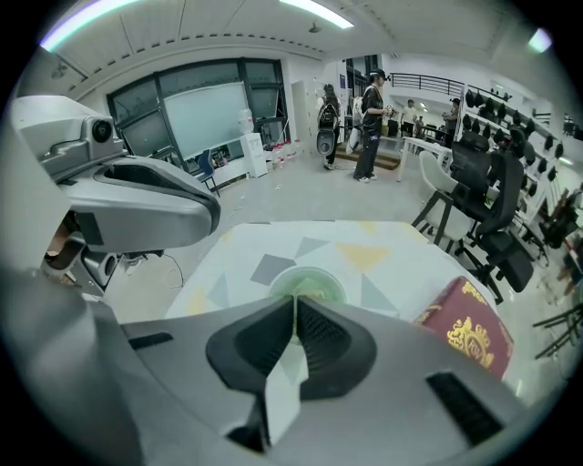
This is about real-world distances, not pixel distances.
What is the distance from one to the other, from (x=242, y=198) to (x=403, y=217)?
223.6cm

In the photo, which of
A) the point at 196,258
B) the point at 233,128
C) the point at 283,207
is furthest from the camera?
the point at 233,128

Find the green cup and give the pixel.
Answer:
(309,276)

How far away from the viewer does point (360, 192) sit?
1.839 meters

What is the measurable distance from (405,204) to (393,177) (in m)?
0.884

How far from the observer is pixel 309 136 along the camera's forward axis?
2.751m

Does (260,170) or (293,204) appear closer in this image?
(293,204)

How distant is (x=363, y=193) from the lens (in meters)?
1.811

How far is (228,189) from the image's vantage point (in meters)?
2.387

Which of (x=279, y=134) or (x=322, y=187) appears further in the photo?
(x=279, y=134)

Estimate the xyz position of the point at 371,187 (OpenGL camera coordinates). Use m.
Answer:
(1.177, 0.660, -1.928)

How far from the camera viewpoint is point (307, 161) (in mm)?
3011

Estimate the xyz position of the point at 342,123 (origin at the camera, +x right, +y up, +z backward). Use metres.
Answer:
(1.310, 2.945, -3.125)

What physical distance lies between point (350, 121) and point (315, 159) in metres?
2.162

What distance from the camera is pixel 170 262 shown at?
116.5cm

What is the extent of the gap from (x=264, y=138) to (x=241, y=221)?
2.676m

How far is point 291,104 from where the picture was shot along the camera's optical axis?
250.6 centimetres

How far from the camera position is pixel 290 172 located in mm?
2608
